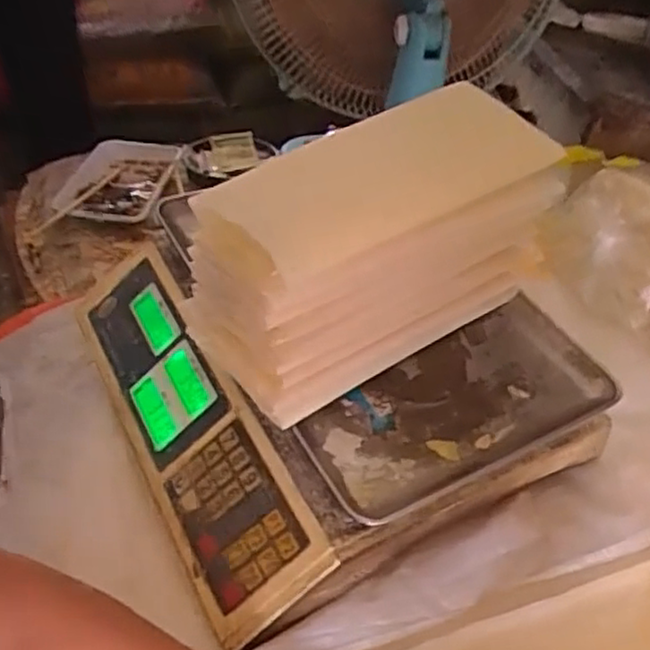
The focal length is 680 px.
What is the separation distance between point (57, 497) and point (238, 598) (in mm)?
180

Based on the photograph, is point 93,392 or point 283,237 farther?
point 93,392

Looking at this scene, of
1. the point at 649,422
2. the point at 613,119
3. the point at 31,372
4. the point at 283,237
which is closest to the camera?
the point at 283,237

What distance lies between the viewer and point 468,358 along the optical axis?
510 mm

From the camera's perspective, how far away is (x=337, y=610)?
0.446 metres

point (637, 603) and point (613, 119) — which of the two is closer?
point (637, 603)

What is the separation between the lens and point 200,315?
474mm

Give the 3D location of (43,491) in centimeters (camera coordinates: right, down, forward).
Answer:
(-21.7, 12.8, 52.4)

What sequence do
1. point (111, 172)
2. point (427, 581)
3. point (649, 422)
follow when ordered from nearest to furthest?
1. point (427, 581)
2. point (649, 422)
3. point (111, 172)

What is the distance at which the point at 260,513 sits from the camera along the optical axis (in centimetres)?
44.6

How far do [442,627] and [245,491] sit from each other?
16.1cm

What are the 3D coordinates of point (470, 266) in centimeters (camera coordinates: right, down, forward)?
(11.0, -4.4, 51.3)

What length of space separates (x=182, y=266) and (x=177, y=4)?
3.592 ft

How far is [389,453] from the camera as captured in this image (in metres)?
0.446

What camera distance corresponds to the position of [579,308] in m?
0.688

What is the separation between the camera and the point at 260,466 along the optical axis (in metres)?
0.459

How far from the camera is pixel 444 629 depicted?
0.457 meters

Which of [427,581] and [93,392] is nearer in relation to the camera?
[427,581]

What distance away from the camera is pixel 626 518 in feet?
1.716

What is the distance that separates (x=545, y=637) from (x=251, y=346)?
0.932 ft

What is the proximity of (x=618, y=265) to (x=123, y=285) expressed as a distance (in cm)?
46.6

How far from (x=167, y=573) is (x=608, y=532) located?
326 mm

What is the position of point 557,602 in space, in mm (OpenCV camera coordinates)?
(164, 196, 480)
